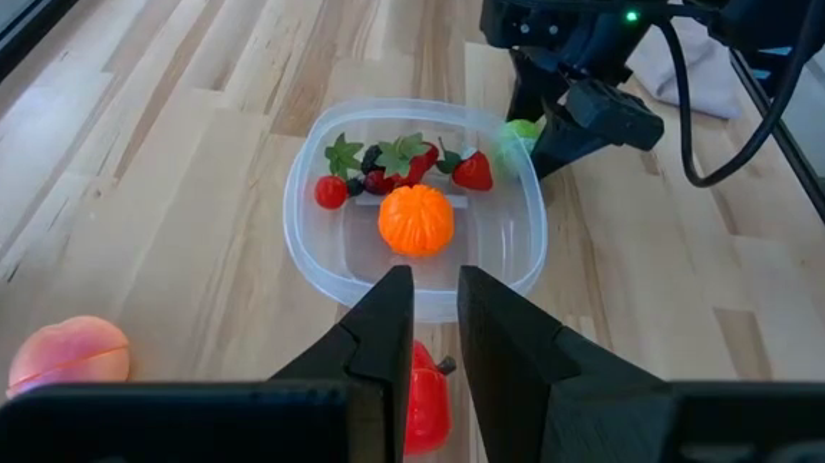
- Left/right offset of the strawberry with respect to the end effector?
(a) left by 45 millimeters (b) right by 45 millimeters
- b
- Am I, at my fingertips, closer than 310 millimeters to the red pepper-like fruit?
(a) Yes (b) No
- a
- how far in front of the tool tip is the small red tomato, along the approach
(a) 229 millimeters (b) 407 millimeters (c) 129 millimeters
- a
- Question for the scene: gripper goes 200 millimeters ahead in its facing direction — is the strawberry still beyond it?
(a) Yes (b) No
- a
- Are you pointing at the small red tomato closely enough that the miss is under 40 millimeters?
(a) No (b) Yes
- a
